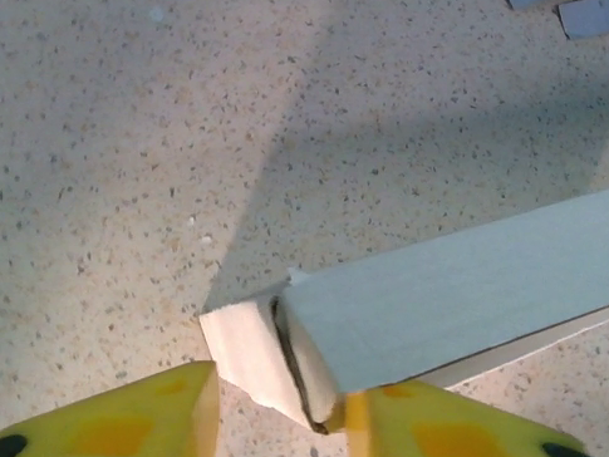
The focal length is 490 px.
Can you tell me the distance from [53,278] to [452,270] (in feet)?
0.550

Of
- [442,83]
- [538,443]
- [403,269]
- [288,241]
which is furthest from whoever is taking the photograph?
[442,83]

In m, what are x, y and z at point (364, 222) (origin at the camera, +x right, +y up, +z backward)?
(0.030, 0.003, -0.249)

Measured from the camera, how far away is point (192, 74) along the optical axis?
0.785 ft

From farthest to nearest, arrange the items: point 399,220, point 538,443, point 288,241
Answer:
point 399,220, point 288,241, point 538,443

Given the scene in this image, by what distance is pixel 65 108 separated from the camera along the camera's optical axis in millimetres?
217

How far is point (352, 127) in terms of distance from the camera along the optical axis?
25.9 centimetres

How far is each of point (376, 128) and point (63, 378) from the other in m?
0.191

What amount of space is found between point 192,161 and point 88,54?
72mm

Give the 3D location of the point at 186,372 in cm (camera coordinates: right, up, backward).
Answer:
(-2.0, -2.5, -8.4)

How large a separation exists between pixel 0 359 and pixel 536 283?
19.3 cm

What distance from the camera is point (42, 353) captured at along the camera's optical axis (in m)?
0.193

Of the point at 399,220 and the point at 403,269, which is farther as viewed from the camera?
the point at 399,220

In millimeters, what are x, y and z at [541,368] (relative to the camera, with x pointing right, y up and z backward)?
(121, -72, -259)

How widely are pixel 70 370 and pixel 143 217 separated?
0.231 ft

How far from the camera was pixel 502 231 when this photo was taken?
0.114 meters

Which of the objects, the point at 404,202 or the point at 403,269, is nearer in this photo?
the point at 403,269

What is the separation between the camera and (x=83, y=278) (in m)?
0.204

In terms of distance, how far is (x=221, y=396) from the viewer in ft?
0.689

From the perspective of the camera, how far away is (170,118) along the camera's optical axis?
231 millimetres

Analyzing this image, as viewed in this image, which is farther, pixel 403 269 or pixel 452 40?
pixel 452 40

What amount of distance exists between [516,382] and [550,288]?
170 mm

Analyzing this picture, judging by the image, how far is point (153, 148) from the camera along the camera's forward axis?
22.5 centimetres
